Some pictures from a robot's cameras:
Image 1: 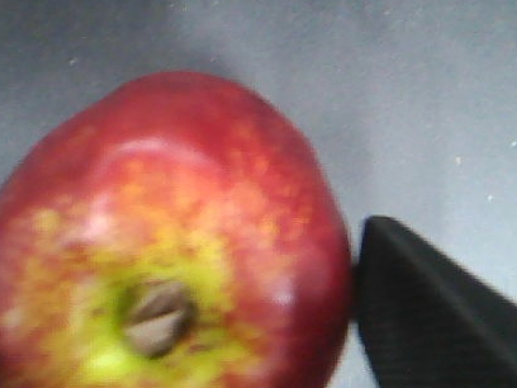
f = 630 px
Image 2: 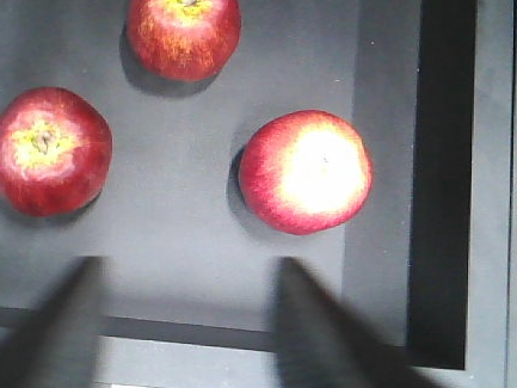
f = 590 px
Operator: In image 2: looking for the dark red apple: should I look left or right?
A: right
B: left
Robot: B
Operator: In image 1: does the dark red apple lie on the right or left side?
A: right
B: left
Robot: B
